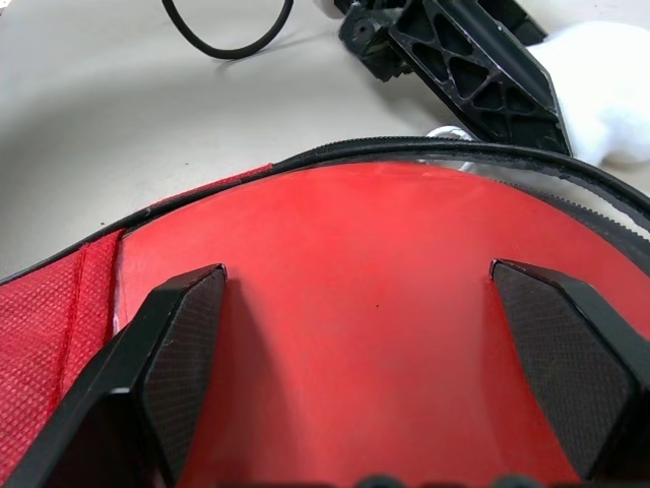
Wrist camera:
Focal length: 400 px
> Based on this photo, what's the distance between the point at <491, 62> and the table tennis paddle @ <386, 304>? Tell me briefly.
~8.7 centimetres
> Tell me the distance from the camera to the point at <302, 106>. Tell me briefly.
Somewhere near 19.0 centimetres.
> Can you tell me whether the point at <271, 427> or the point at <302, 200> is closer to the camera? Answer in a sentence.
The point at <271, 427> is in front.
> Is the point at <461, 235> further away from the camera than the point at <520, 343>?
yes
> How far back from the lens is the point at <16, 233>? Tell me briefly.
Roughly 15.1 centimetres from the viewpoint.
